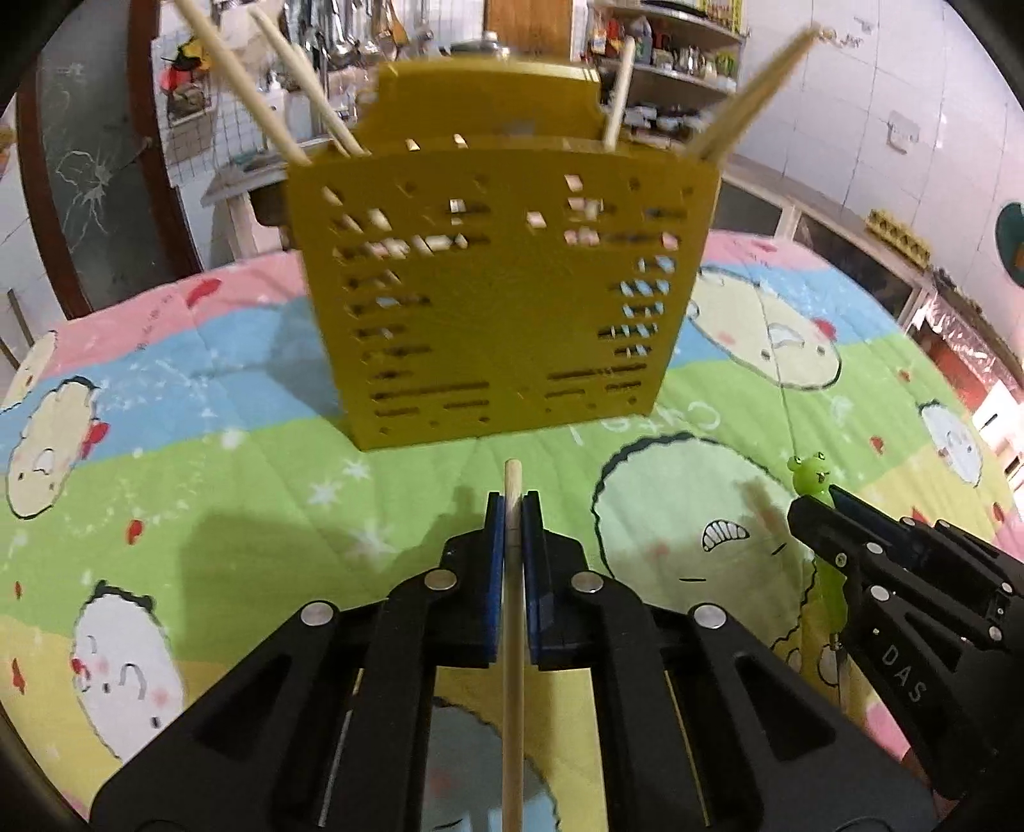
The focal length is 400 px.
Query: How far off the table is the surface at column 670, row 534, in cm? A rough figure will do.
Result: 0 cm
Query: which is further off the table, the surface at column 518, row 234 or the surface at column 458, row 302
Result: The surface at column 518, row 234
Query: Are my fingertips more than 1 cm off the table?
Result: Yep
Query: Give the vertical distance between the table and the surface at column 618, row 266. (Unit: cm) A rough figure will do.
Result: 8 cm
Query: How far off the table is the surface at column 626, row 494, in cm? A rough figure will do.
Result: 0 cm
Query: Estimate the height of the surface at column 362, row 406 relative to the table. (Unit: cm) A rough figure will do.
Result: 2 cm
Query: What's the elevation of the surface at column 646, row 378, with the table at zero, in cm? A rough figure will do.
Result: 2 cm
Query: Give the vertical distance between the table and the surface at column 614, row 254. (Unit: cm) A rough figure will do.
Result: 8 cm
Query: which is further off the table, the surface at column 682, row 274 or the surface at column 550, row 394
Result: The surface at column 682, row 274
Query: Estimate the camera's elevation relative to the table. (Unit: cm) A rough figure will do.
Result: 15 cm
